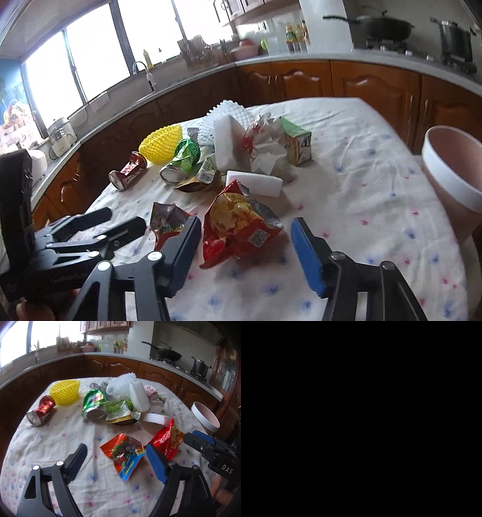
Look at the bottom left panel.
Please tell me the depth of the wok at (x=167, y=354) as seen from the camera. In centimetres, please. Roughly is fine.

approximately 71 centimeters

Please tell me the depth of the crushed green can at (x=93, y=405) as seen from the camera. In centimetres, please. Roughly is fine.

approximately 20 centimeters

Please tell me the depth of the floral tablecloth at (x=63, y=441) as seen from the camera. In centimetres, please. Roughly is fine.

approximately 17 centimeters

